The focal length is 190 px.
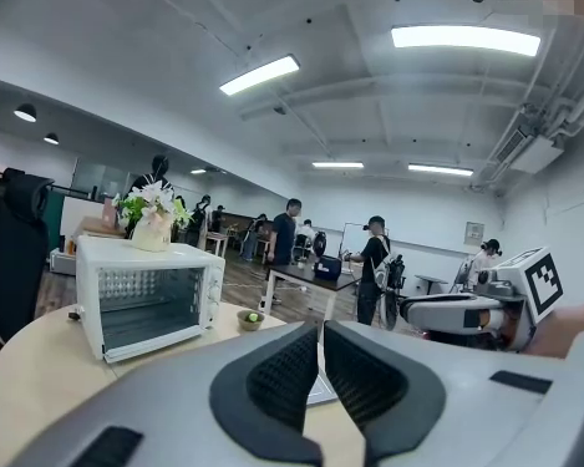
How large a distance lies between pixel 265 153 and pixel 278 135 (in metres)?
0.581

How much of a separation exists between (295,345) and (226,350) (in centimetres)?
3.2

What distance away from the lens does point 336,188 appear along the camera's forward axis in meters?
5.223

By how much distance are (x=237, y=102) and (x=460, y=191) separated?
18.006ft

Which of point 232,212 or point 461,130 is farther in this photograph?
point 232,212

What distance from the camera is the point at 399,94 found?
1.986 metres

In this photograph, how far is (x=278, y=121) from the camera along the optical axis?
12.078ft

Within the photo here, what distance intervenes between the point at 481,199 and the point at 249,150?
18.765 feet

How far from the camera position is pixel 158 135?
2.667 m

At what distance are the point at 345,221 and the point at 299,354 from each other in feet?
16.811

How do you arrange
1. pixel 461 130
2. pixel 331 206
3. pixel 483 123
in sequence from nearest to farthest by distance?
pixel 483 123
pixel 461 130
pixel 331 206

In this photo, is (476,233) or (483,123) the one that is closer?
(483,123)

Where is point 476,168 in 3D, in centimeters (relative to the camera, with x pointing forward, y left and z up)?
(267.5, -375.2, 136.4)

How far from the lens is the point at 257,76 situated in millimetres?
1846

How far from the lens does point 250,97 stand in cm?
316.5

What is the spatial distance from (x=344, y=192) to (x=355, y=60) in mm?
3464

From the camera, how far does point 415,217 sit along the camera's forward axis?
13.215ft

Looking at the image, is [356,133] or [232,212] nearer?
[356,133]

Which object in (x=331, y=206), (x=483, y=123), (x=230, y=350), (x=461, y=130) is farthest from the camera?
(x=331, y=206)

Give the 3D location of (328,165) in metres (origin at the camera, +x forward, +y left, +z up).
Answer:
(4.059, -0.792, 1.561)

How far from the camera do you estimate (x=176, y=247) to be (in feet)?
2.106

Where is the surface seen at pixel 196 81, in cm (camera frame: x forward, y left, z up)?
(273.1, 182.3, 270.1)

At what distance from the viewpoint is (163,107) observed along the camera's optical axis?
2559mm
